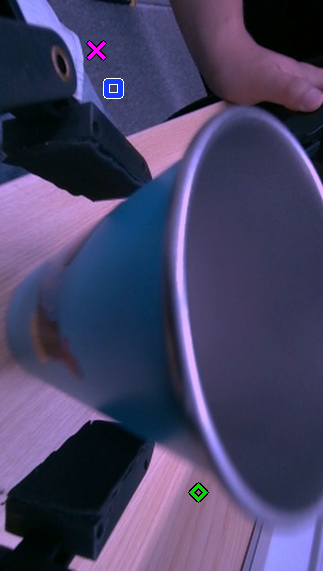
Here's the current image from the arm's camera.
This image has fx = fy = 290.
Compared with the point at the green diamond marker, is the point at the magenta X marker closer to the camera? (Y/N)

N

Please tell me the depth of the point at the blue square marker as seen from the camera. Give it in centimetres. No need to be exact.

110 centimetres

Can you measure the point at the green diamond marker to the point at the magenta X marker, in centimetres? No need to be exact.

136 centimetres

